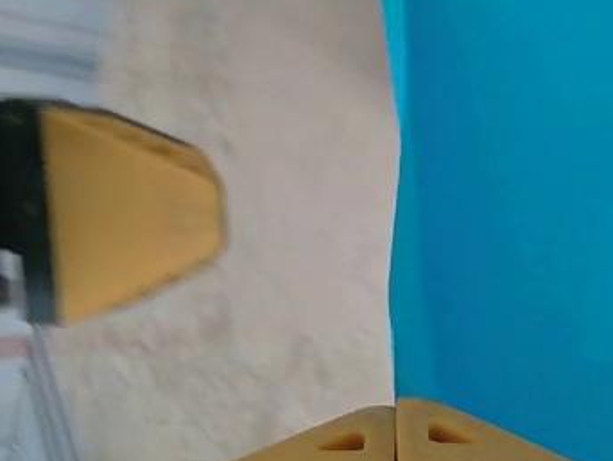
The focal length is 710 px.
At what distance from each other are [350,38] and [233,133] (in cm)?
10.9

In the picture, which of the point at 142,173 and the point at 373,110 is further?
the point at 373,110

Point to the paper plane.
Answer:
[561, 167]

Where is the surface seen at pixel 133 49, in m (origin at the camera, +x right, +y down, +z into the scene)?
(-0.125, -0.133, 0.528)

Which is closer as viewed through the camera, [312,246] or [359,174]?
[359,174]

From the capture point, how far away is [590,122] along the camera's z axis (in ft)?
0.403

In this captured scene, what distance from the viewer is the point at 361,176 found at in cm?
27.3

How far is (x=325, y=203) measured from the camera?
0.294m

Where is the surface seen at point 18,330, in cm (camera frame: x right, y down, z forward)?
(-28.7, 9.9, 76.2)

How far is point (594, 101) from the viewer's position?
0.402 feet

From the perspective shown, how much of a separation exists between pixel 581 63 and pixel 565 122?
0.037 feet

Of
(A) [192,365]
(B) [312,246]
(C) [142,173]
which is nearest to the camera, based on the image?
(C) [142,173]

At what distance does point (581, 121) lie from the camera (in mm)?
123

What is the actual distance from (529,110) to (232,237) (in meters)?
0.262

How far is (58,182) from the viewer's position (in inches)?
7.68

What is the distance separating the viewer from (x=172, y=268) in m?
0.180

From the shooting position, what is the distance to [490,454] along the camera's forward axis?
0.248 ft

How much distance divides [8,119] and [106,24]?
422 millimetres
